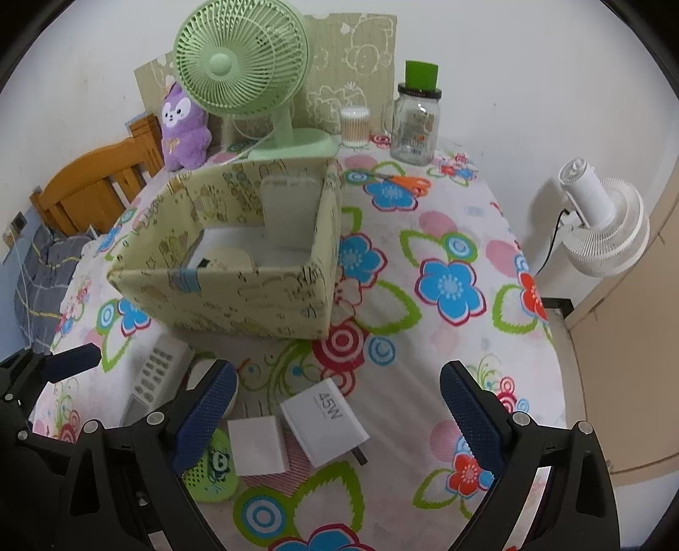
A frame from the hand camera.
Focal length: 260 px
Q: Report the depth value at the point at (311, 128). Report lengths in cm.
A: around 47.4 cm
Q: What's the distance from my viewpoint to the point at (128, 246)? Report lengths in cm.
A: around 18.8 cm
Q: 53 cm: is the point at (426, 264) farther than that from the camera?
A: no
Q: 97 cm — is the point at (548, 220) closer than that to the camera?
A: yes
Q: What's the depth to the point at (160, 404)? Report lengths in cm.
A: around 17.6 cm
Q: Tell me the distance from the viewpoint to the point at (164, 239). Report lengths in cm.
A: around 23.8 cm
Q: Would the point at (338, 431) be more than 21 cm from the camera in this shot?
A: no
